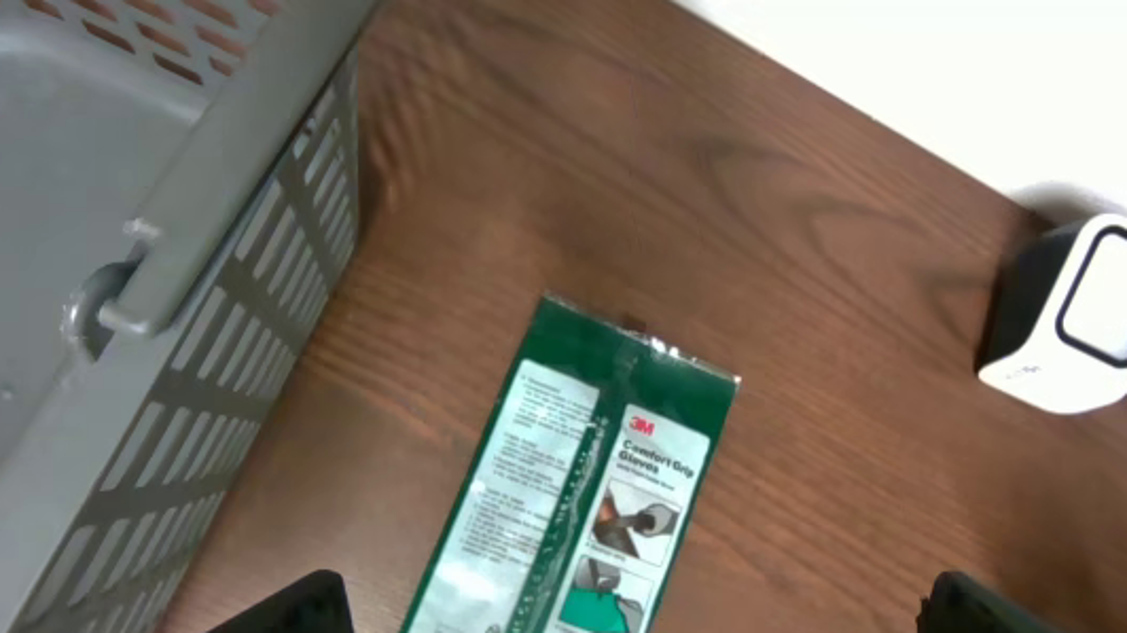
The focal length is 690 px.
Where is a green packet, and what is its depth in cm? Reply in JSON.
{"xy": [537, 600], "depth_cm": 39.6}
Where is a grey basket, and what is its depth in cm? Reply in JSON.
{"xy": [155, 96], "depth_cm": 37.1}
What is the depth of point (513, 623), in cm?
39.2
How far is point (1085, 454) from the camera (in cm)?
52.9
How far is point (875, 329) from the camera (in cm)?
50.0
